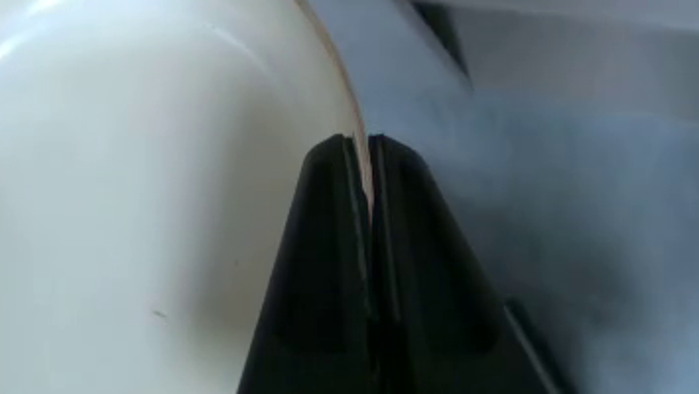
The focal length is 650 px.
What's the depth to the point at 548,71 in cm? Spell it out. eighty-one centimetres
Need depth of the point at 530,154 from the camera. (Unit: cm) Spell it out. ninety-one centimetres
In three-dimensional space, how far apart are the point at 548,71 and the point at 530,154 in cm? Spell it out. fourteen centimetres
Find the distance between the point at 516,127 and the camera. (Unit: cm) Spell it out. ninety-two centimetres
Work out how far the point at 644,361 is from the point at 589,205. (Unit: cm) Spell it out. twenty-one centimetres
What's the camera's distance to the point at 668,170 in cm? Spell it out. eighty-four centimetres
